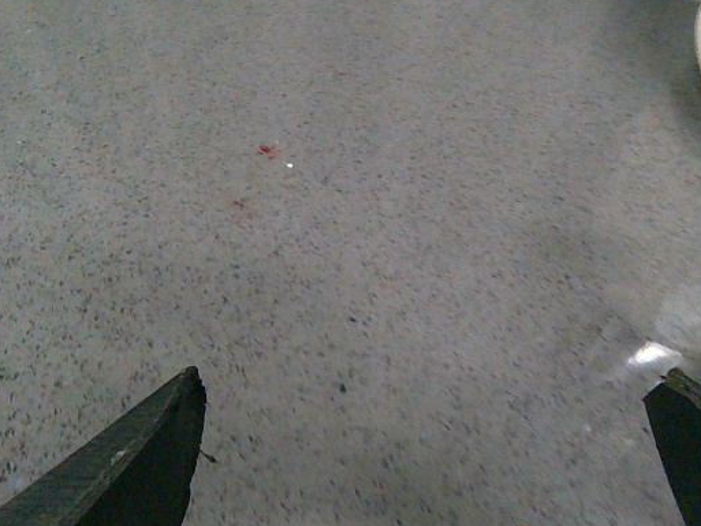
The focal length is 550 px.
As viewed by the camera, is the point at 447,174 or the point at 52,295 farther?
the point at 447,174

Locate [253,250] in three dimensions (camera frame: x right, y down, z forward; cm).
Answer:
(-4.9, -0.6, 27.8)

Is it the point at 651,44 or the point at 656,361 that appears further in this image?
the point at 651,44

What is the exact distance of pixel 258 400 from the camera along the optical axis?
0.224 meters

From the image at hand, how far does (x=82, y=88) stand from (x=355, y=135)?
183 mm

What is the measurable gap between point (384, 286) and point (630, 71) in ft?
0.980

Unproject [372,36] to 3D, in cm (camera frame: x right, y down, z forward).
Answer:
(1.8, -17.9, 43.2)

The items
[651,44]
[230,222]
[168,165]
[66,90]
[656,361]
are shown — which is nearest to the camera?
[656,361]

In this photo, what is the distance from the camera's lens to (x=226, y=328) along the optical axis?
0.247 meters

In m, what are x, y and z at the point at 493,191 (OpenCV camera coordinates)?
(0.084, -0.041, 0.316)

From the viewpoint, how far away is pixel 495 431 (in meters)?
0.219

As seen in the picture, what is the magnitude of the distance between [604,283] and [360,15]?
30.6 centimetres

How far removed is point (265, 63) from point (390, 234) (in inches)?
7.32

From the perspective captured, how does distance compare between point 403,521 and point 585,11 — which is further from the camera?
point 585,11

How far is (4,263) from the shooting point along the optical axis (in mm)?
267

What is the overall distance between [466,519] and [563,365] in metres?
0.085

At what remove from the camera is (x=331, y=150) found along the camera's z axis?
334 mm

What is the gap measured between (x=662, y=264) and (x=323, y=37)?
0.964 feet

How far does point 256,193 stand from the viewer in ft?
1.005

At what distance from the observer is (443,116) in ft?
1.196

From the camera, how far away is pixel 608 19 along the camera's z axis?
0.476 metres

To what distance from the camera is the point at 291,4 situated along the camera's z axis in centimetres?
46.1

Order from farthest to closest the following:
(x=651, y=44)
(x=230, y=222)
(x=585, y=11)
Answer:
(x=585, y=11) > (x=651, y=44) > (x=230, y=222)
